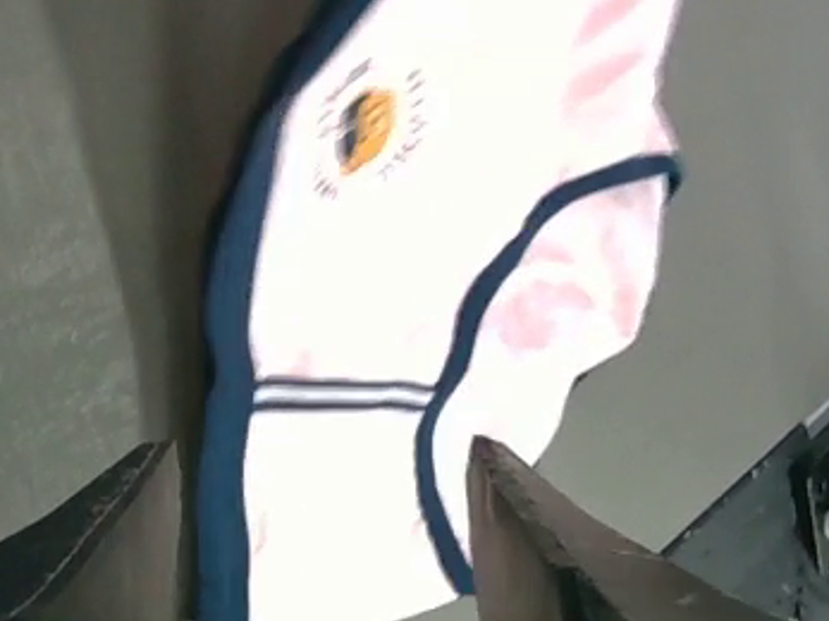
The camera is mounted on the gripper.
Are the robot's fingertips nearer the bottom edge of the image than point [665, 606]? No.
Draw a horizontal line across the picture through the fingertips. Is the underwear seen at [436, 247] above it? Yes.
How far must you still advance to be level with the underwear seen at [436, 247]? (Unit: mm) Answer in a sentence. Along the tool axis, the underwear seen at [436, 247] sits beyond the tool tip by 105 mm.
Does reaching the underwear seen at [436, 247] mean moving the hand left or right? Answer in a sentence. In the photo, the underwear seen at [436, 247] is found to the right of the gripper.
